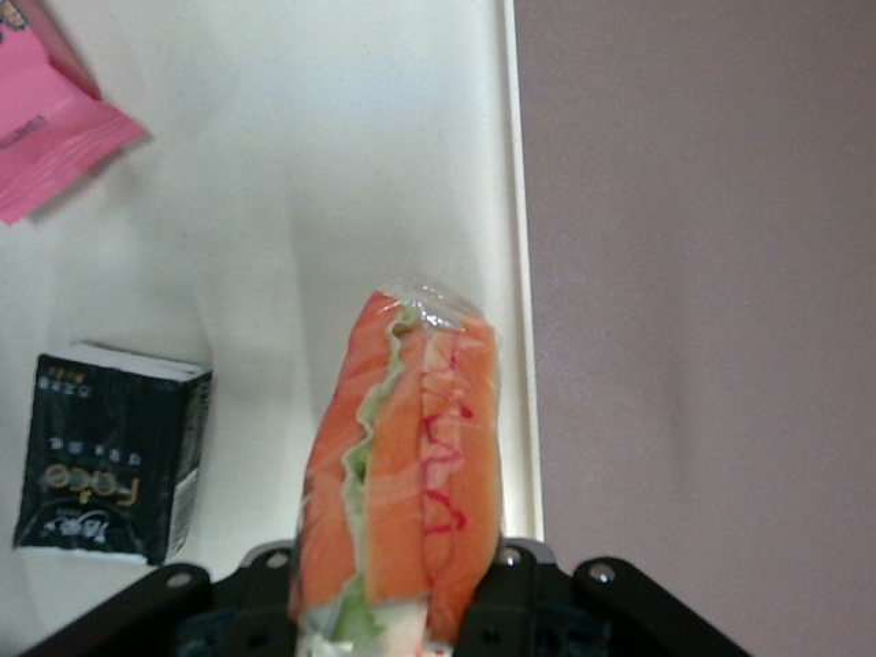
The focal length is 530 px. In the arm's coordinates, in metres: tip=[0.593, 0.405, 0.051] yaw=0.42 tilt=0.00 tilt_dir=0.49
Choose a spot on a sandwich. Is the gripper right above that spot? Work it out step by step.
Sandwich: at (405, 472)
Where the gripper would land: (419, 444)
Error right in the picture ≈ 0.001 m
Error up in the picture ≈ 0.028 m (measured in the arm's xy plane; from this camera angle, the point appears below the landing spot)
Picture right, in the arm's axes = (cos(yaw), sin(yaw)) = (cos(0.42), sin(0.42)) = (0.913, 0.408)
Picture up, in the arm's axes = (-sin(yaw), cos(yaw)) = (-0.408, 0.913)
Move = error right · picture right + error up · picture up = 0.001 · (0.913, 0.408) + 0.028 · (-0.408, 0.913) = (-0.011, 0.026) m
New position = tip + move = (0.593, 0.405) + (-0.011, 0.026) = (0.582, 0.431) m
Distance to move = √((-0.011)² + 0.026²) = 0.028 m
Lined up (within 0.02 m)? 0.028 ≥ 0.02, so no
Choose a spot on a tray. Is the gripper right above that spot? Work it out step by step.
Tray: at (344, 164)
Where the gripper would land: (419, 444)
Error right in the picture ≈ -0.026 m
Error up in the picture ≈ 0.109 m
Picture right, in the arm's axes = (cos(yaw), sin(yaw)) = (cos(0.42), sin(0.42)) = (0.913, 0.408)
Picture up, in the arm's axes = (-sin(yaw), cos(yaw)) = (-0.408, 0.913)
Move = error right · picture right + error up · picture up = -0.026 · (0.913, 0.408) + 0.109 · (-0.408, 0.913) = (-0.068, 0.089) m
New position = tip + move = (0.593, 0.405) + (-0.068, 0.089) = (0.525, 0.494) m
Distance to move = √((-0.068)² + 0.089²) = 0.112 m
Lined up (within 0.02 m)? 0.112 ≥ 0.02, so no
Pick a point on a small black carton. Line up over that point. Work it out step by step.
Small black carton: at (111, 459)
Where the gripper would land: (419, 444)
Error right in the picture ≈ -0.105 m
Error up in the picture ≈ 0.007 m (measured in the arm's xy plane; from this camera angle, the point appears below the landing spot)
Picture right, in the arm's axes = (cos(yaw), sin(yaw)) = (cos(0.42), sin(0.42)) = (0.913, 0.408)
Picture up, in the arm's axes = (-sin(yaw), cos(yaw)) = (-0.408, 0.913)
Move = error right · picture right + error up · picture up = -0.105 · (0.913, 0.408) + 0.007 · (-0.408, 0.913) = (-0.099, -0.036) m
New position = tip + move = (0.593, 0.405) + (-0.099, -0.036) = (0.494, 0.369) m
Distance to move = √((-0.099)² + (-0.036)²) = 0.105 m
Lined up before the move (within 0.02 m)? 0.105 ≥ 0.02, so no
